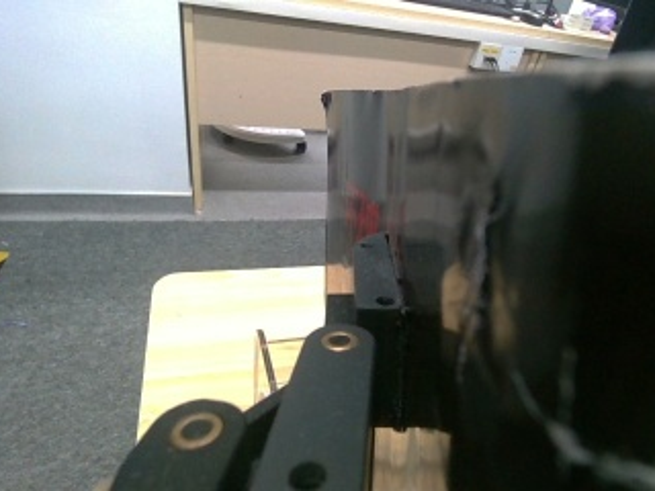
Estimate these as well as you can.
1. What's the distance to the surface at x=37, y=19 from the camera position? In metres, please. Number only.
1.21
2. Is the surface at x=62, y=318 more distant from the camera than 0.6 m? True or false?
true
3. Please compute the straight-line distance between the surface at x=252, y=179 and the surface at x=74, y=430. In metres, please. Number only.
1.14
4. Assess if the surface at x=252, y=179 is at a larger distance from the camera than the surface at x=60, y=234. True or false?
true
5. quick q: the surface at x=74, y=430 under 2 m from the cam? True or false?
true
